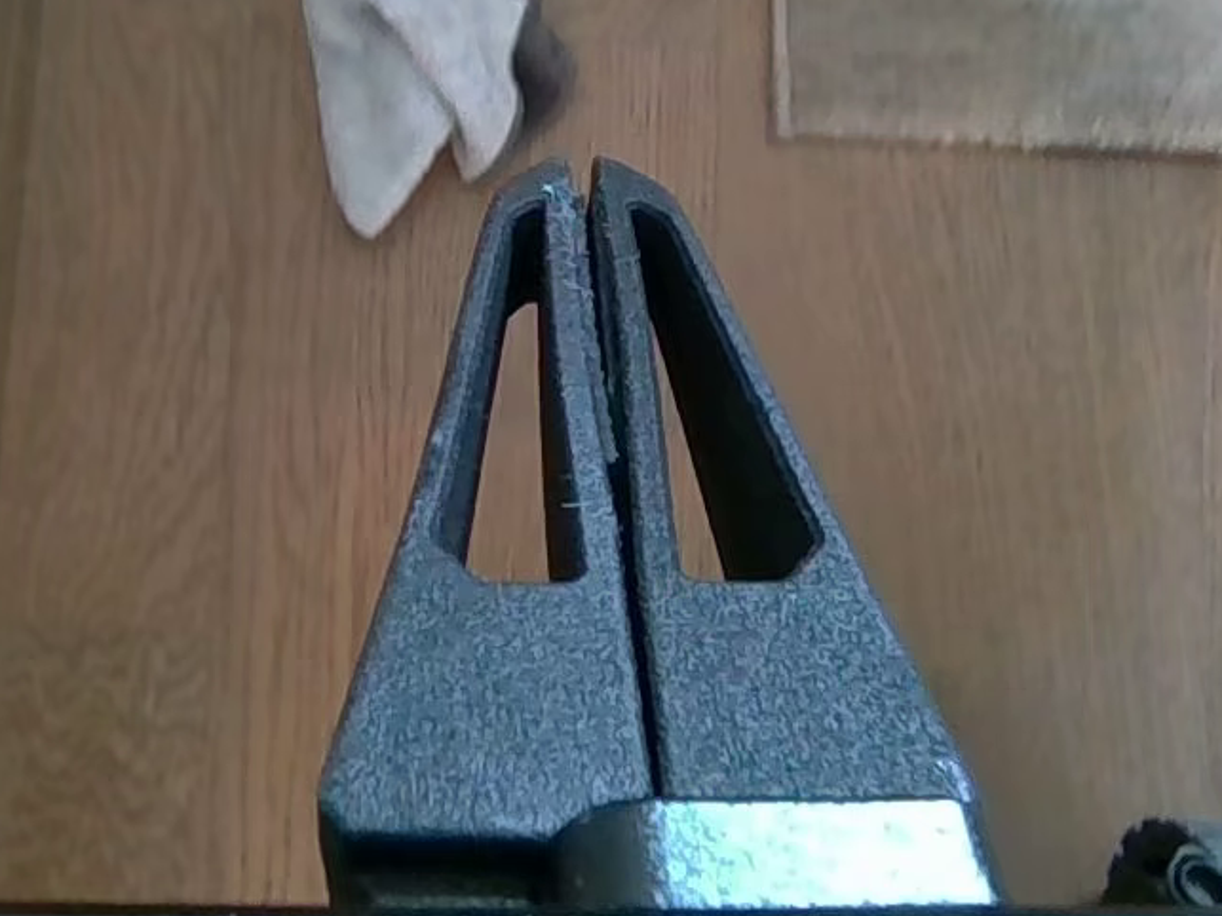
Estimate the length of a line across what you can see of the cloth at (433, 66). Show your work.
Physical size: about 10.2 cm
Opposite edges: (316, 84), (513, 54)
Size in the image = sqrt((513 - 316)^2 + (84 - 54)^2) = 199 px
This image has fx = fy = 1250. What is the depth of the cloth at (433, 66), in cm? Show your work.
Depth = focal length * physical size / size in the image = 1250 * 10.2 / 199 = 64.1 cm
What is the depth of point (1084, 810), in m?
0.62
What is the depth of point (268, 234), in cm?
65.7
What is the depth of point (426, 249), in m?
0.66
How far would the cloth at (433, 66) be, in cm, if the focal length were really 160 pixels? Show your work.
Depth = focal length * physical size / size in the image = 160 * 10.2 / 199 = 8.2 cm
